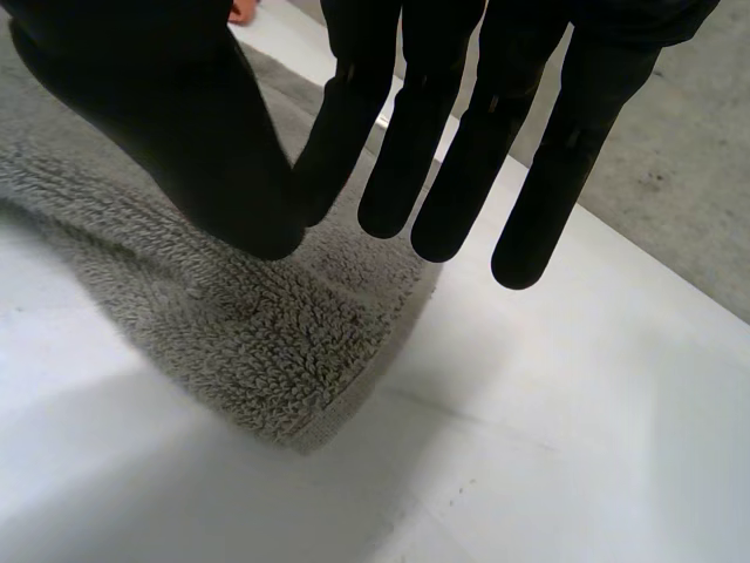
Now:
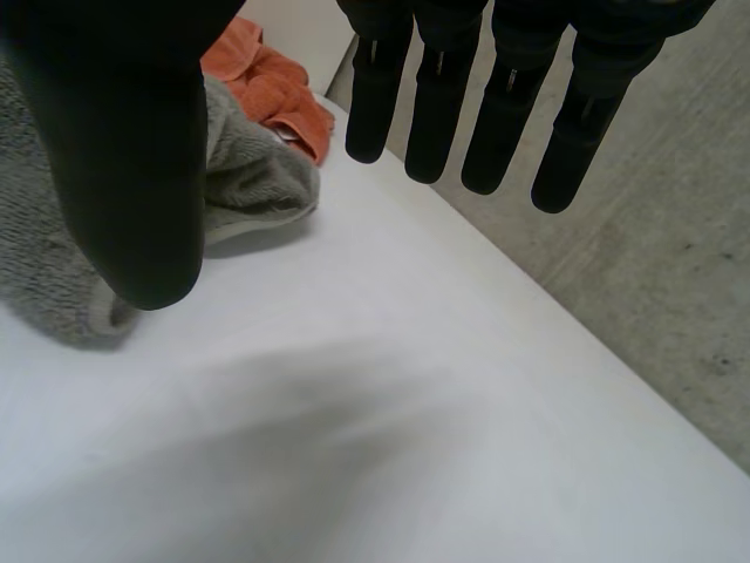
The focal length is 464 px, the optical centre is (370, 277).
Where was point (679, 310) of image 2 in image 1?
[616, 136]
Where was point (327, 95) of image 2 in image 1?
out of view
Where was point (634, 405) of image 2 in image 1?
[578, 224]
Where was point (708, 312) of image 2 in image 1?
[642, 133]
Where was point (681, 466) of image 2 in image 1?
[619, 265]
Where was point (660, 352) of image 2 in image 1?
[601, 181]
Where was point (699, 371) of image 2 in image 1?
[637, 191]
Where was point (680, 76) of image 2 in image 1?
out of view
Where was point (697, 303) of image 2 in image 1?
[632, 126]
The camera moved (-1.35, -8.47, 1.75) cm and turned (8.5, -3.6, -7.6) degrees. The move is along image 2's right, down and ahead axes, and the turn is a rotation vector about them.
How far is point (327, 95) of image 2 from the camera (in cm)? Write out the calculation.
In image 1: out of view, so can't triangulate
Depth: about 91.4 cm
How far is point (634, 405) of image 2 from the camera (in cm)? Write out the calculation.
In image 1: (578, 224)
Lens distortion: small
Corrected for the turn = (578, 224) rotated by (-8.5, 3.6, 7.6) degrees = (614, 323)
Disparity in y = 323 - 405 = -82 px
Pixels from centre = 323 - 277 = 46 px
Depth = (focal length * move down - pixels from centre * move ahead) / disparity = (464 * (-8.47) - 46 * 1.75) / (-82) = (-3930.08 - 80.5) / (-82) = -4010.58 / (-82) = 48.9 cm
